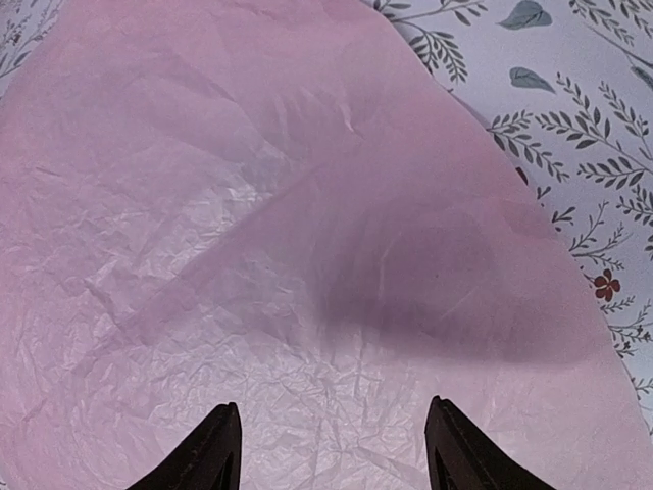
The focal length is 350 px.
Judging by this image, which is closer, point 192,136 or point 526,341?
point 526,341

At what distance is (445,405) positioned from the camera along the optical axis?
8.6 centimetres

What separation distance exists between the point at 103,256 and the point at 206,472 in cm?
14.6

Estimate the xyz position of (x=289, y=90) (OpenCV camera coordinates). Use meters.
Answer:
(-0.018, -0.070, 0.149)

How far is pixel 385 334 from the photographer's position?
138mm

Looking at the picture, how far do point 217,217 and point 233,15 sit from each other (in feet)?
0.368

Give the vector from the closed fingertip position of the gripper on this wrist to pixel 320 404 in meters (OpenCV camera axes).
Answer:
(-0.005, 0.018, 0.048)

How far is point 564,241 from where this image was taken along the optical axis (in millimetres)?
124

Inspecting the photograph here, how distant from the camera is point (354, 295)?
0.141 m

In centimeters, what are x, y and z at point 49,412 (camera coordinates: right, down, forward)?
(-20.7, 12.6, 17.9)

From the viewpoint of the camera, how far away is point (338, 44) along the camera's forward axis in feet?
0.476

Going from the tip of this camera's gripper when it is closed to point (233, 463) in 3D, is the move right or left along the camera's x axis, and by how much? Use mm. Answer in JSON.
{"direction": "left", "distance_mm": 30}

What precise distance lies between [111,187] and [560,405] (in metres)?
0.254

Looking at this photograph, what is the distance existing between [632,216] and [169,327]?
228mm

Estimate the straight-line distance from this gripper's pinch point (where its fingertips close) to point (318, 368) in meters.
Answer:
0.049

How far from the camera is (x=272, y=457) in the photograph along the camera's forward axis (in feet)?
0.477

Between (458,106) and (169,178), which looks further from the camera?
(169,178)

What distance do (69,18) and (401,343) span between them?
33.7cm

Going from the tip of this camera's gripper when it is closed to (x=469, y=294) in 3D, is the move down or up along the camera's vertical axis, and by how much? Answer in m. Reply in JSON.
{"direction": "up", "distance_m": 0.032}

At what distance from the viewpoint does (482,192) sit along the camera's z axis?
0.132 meters

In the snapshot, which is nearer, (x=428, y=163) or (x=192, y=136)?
(x=428, y=163)

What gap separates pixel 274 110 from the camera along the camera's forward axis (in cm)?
15.0

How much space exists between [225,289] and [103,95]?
0.149 m

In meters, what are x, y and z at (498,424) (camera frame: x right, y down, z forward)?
(0.075, 0.080, 0.127)

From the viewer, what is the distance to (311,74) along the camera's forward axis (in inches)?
5.79
